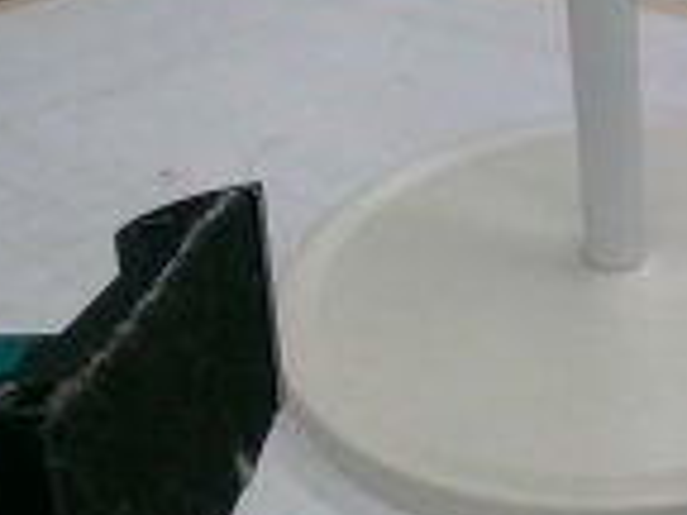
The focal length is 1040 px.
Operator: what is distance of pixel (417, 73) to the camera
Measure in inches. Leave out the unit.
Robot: 19.3
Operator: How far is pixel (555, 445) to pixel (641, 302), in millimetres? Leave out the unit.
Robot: 60
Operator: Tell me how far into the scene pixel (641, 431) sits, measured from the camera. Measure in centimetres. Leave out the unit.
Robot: 24.2
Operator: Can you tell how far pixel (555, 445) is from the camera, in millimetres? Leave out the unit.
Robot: 245
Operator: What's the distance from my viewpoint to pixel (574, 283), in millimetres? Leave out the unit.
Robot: 299
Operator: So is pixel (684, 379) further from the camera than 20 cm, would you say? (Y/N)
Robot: Y
